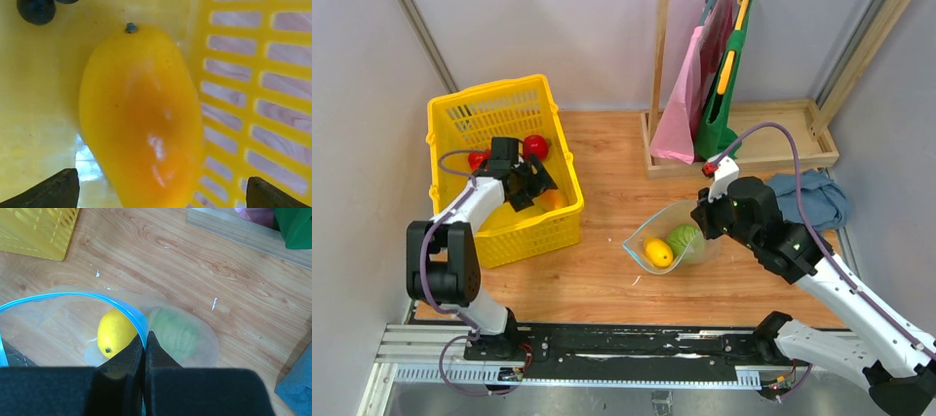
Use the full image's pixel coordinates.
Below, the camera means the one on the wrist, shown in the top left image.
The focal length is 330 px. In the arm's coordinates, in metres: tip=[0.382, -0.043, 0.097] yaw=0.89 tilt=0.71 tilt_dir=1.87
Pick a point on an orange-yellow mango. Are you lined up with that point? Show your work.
Orange-yellow mango: pixel (136, 125)
Where the gripper would land if it went straight down: (137, 159)
Offset right in the picture ≈ -0.001 m
Offset up in the picture ≈ 0.019 m
Picture right, in the arm's axes = (cos(yaw), sin(yaw)) = (cos(0.89), sin(0.89)) = (0.629, 0.777)
Picture up, in the arm's axes = (-sin(yaw), cos(yaw)) = (-0.777, 0.629)
Move = offset right × picture right + offset up × picture up = -0.001 × (0.629, 0.777) + 0.019 × (-0.777, 0.629) = (-0.015, 0.011) m
Goal = tip + move = (0.382, -0.043) + (-0.015, 0.011) = (0.367, -0.032) m
Distance to move = √((-0.015)² + 0.011²) = 0.019 m
Lined up (within 0.02 m)? 0.019 < 0.02, so yes
